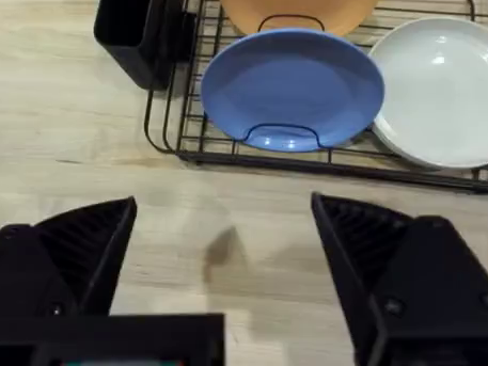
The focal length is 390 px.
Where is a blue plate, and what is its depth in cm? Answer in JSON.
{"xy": [293, 83], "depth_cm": 38.8}
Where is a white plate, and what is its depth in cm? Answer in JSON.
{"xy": [456, 118], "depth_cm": 43.1}
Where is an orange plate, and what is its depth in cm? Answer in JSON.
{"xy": [340, 2], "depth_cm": 44.6}
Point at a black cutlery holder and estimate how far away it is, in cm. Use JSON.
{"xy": [134, 28], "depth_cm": 44.0}
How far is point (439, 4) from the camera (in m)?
0.503
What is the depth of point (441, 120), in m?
0.432
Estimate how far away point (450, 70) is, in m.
0.442
